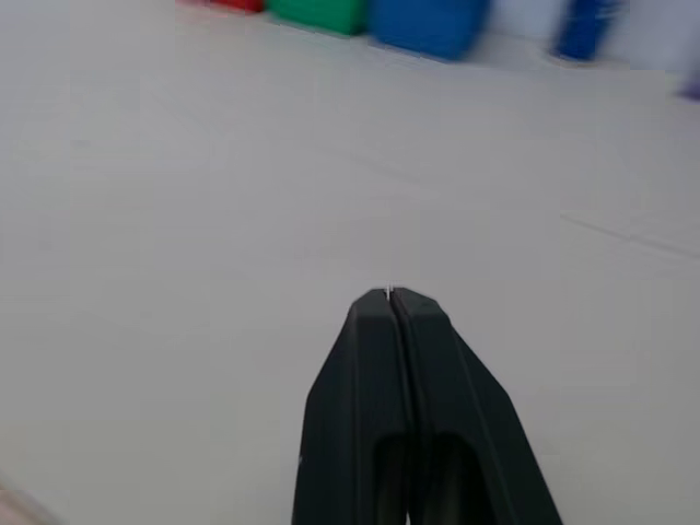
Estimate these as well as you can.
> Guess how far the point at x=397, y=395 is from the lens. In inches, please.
2.5 in.
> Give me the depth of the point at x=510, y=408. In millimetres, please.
64 mm.
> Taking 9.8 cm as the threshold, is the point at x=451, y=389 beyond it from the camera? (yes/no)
No.
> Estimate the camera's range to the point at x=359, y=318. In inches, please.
3.0 in.
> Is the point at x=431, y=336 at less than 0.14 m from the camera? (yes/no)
Yes.
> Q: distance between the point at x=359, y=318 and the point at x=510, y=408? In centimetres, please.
2.7 cm.
